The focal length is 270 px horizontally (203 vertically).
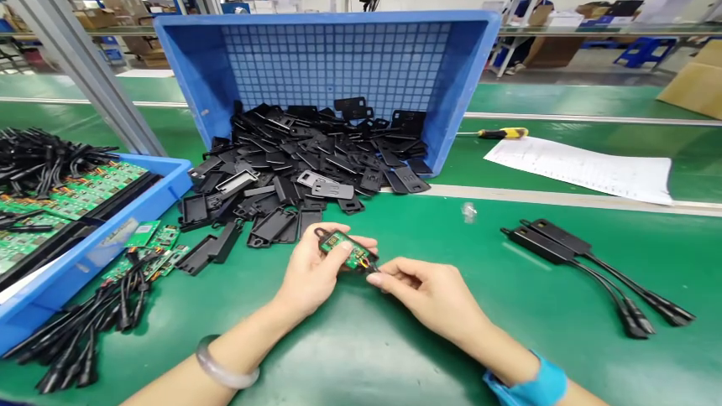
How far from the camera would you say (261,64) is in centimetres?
48.7

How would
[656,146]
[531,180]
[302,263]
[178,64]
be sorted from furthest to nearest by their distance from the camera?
[656,146], [531,180], [178,64], [302,263]

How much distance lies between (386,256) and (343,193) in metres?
0.143

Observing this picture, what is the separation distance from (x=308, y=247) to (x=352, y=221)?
150mm

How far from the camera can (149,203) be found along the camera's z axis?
37.7 centimetres

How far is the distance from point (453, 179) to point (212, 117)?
52.0 centimetres

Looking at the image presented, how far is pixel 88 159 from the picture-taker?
0.397 m

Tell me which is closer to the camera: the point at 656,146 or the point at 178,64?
the point at 178,64

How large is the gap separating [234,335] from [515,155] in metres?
0.691

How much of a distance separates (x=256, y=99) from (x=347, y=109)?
220 millimetres

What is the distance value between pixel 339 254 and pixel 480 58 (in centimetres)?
38.5

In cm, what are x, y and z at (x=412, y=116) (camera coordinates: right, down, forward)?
(11.8, -26.3, 59.6)

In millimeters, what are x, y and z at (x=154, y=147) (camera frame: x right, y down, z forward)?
(-405, -142, 456)

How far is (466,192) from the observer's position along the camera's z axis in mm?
519

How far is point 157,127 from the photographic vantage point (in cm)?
71.9

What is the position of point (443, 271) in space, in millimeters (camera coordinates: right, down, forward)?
(78, 86, 297)

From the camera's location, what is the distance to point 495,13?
30.0cm

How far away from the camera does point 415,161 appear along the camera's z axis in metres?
0.579

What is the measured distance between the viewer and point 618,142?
3.646 ft

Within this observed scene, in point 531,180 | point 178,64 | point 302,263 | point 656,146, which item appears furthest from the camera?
point 656,146

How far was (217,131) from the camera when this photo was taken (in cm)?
50.1
